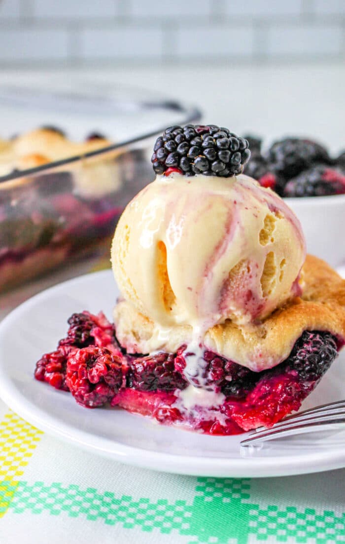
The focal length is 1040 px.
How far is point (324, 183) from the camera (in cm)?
39.9
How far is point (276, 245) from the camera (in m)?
0.31
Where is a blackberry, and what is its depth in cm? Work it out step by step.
Location: (200, 150)
Edges: (154, 149), (250, 153)
Apparent size = sqrt((250 - 154)^2 + (153 - 149)^2) = 96 px
Physical size ≈ 2.8 cm
Distance from the camera = focal length * physical size / apparent size = 1040 * 2.8 / 96 = 30.3 cm
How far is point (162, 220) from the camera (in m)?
0.30
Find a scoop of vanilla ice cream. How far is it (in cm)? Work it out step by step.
Location: (207, 251)
Edges: (111, 252), (303, 251)
Apparent size = sqrt((303 - 111)^2 + (252 - 251)^2) = 192 px
Physical size ≈ 5.6 cm
Distance from the camera = focal length * physical size / apparent size = 1040 * 5.6 / 192 = 30.3 cm
